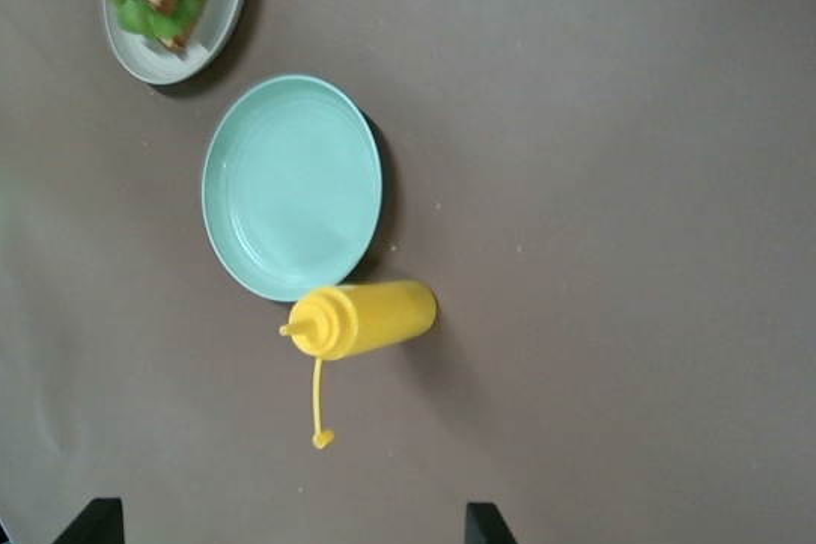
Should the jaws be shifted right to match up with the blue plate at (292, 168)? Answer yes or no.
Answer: no
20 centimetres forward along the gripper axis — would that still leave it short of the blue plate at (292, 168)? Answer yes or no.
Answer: yes
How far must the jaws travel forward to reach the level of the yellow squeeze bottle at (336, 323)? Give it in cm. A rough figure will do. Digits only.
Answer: 19
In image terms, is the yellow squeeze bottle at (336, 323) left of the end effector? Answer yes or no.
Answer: no
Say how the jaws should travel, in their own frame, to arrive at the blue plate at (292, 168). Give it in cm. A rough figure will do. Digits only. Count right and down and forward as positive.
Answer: -3, -14, 39
